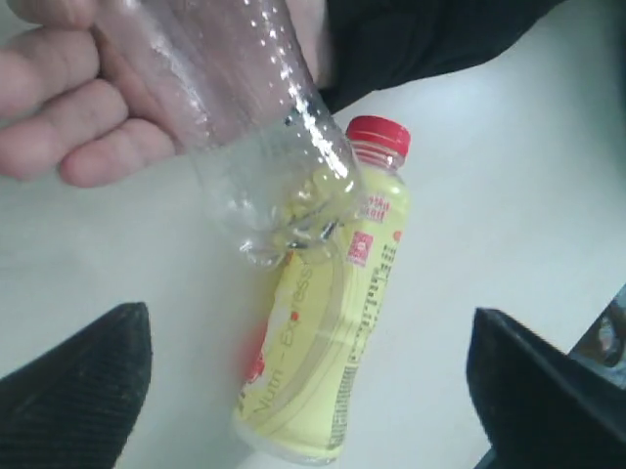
**Question:** Estimate how far the yellow bottle located at (333,332) sits to the left or right of the gripper tips. (Unit: cm)
**Answer:** right: 1.0

**Question:** How far must the end effector move forward until its tips are level with the yellow bottle located at (333,332) in cm?
**Answer:** 11.5

